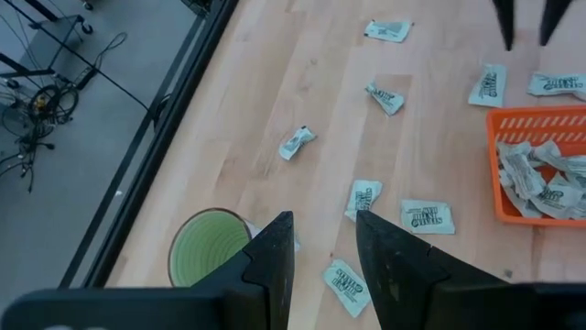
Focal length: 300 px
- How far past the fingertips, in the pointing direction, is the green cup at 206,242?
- 5.4 inches in the pointing direction.
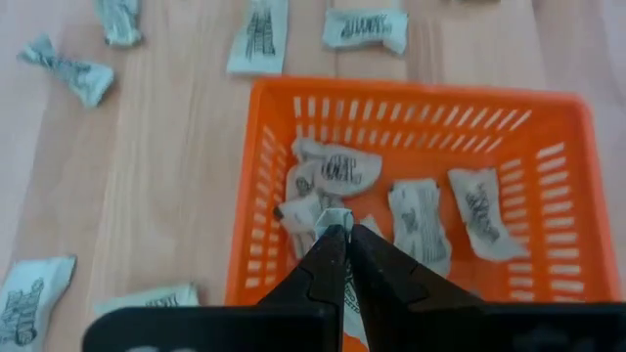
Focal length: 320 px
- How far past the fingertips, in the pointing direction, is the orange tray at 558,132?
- 2.0 inches in the pointing direction.
